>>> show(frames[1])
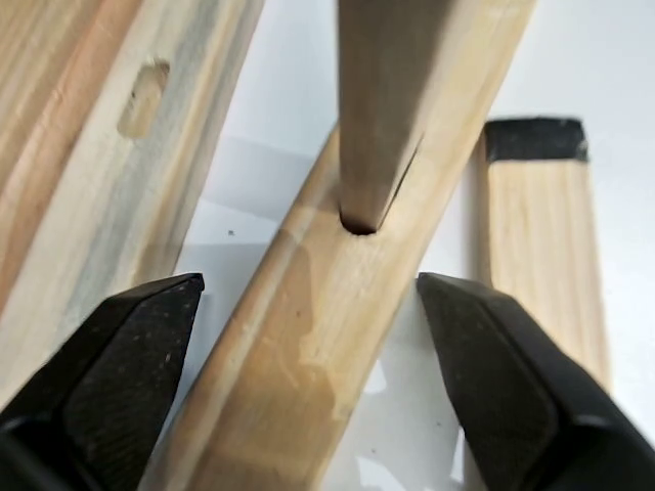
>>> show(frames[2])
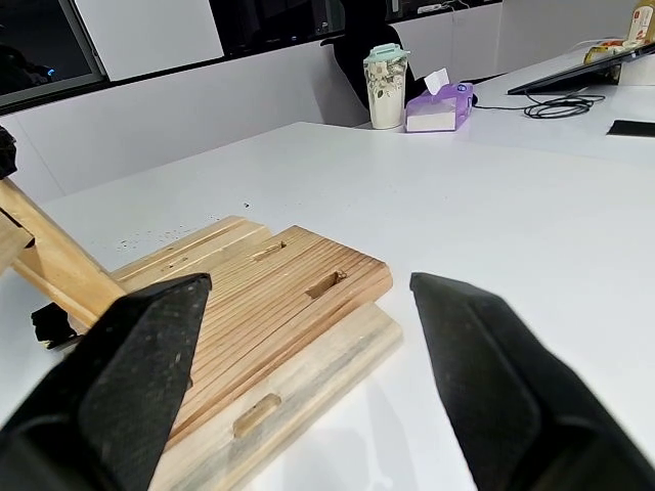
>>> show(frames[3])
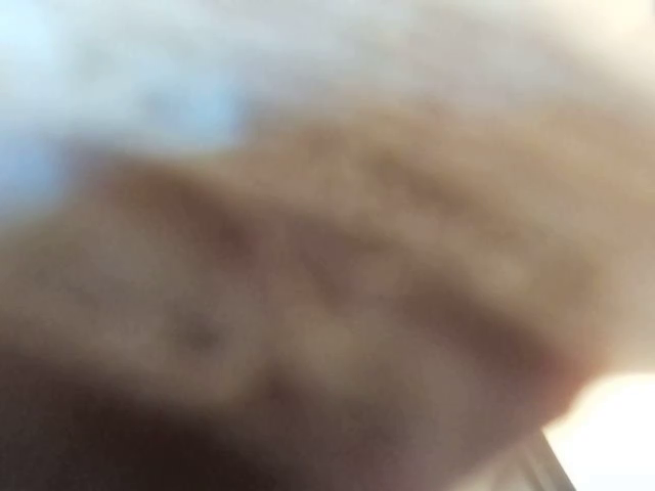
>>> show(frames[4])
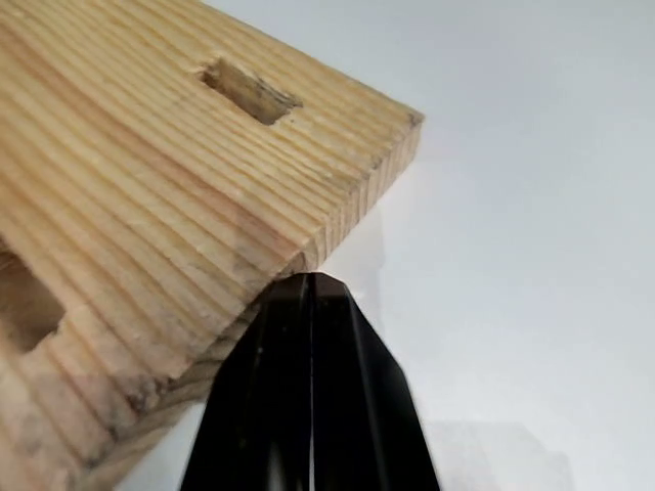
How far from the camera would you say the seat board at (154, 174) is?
10.2 cm
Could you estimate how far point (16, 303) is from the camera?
8.8 cm
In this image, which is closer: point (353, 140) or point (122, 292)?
point (122, 292)
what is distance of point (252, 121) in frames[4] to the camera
11.4 cm
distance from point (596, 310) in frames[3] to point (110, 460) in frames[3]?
15.3 cm
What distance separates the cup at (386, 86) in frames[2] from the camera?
64.5 cm
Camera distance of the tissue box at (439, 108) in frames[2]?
58.2 cm
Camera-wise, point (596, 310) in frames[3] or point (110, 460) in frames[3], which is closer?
point (110, 460) in frames[3]
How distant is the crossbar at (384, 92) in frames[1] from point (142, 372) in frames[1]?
7.1 cm
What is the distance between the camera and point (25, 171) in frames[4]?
10.2 cm
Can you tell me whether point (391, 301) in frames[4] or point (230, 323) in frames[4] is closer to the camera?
point (230, 323) in frames[4]
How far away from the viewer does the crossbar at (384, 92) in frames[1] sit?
4.0 cm
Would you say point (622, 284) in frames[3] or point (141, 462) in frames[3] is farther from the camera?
point (622, 284) in frames[3]
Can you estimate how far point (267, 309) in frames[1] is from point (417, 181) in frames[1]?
5.6 cm
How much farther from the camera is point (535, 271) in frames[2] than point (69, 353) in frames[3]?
16.2 cm
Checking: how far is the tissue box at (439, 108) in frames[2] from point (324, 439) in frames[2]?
60.7 cm
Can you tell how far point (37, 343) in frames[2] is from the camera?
29.2 cm
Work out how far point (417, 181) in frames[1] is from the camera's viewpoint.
9.0 cm
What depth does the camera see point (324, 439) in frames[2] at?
17.0 cm
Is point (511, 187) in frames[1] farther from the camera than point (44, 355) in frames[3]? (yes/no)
yes
